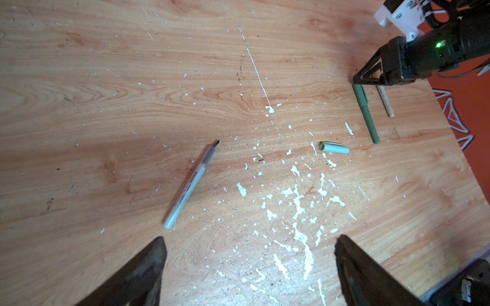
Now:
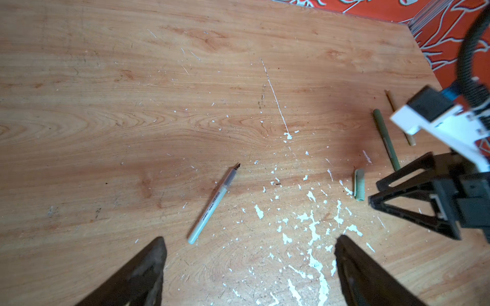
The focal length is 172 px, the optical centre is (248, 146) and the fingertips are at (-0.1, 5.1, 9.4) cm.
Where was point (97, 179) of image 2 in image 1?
[46, 165]
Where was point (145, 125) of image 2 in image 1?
[102, 99]
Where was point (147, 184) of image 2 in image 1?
[111, 167]
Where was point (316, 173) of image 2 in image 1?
[299, 147]
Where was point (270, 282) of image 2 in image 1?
[256, 258]
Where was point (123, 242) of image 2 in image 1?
[86, 234]
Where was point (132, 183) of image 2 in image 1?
[91, 167]
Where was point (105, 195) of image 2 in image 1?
[57, 182]
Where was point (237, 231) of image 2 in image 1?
[218, 211]
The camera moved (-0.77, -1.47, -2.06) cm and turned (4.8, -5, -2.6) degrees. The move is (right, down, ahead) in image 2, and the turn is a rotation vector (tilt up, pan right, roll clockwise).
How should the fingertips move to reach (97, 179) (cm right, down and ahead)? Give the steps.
In image 1: (46, 165)
Lens distortion: small
Corrected for the turn = (46, 165) rotated by (-4.8, 5, 2.6) degrees = (76, 169)
Shift in x = 76 - 97 = -21 px
Pixels from centre = 76 - 248 = -172 px
Depth = (focal length * move right - pixels from centre * move ahead) / shift = (172 * (-0.77) - (-172) * (-2.06)) / (-21) = (-132.44 - 354.32) / (-21) = -486.76 / (-21) = 23.2 cm
Right of the camera ~ -20.5 cm
Down from the camera ~ 4.1 cm
From the fingertips = (right, down, depth) - fingertips = (-20.5, 4.1, 23.2) - (-0.1, 5.1, 9.4) = (-20.4, -1.0, 13.8) cm
Between the fingers? no
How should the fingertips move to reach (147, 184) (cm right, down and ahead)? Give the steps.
In image 1: (111, 167)
Lens distortion: small
Corrected for the turn = (111, 167) rotated by (-4.8, 5, 2.6) degrees = (132, 174)
Shift in x = 132 - 147 = -15 px
Pixels from centre = 132 - 248 = -116 px
Depth = (focal length * move right - pixels from centre * move ahead) / shift = (172 * (-0.77) - (-116) * (-2.06)) / (-15) = (-132.44 - 238.96) / (-15) = -371.4 / (-15) = 24.8 cm
Right of the camera ~ -14.7 cm
Down from the camera ~ 5.0 cm
From the fingertips = (right, down, depth) - fingertips = (-14.7, 5.0, 24.8) - (-0.1, 5.1, 9.4) = (-14.6, -0.1, 15.4) cm
Between the fingers? no
